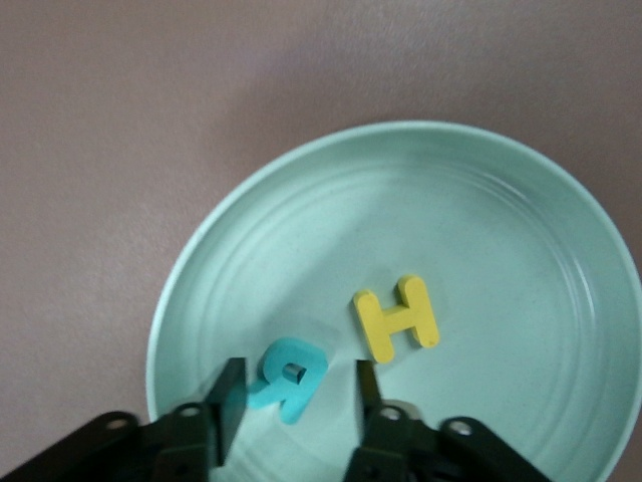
Weighing the mint green plate at [521, 200] against the point at [467, 458] for camera distance, the nearer is the point at [467, 458].
From the lens, the point at [449, 259] is about 0.170 meters away.
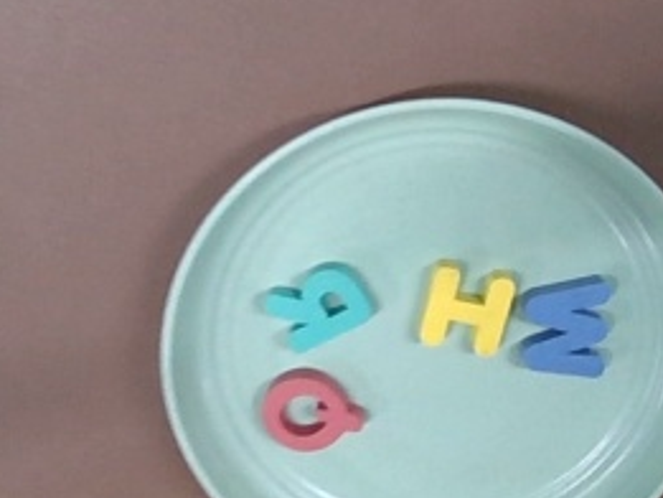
From the lens, the blue letter at [567, 326] is about 0.360 meters away.
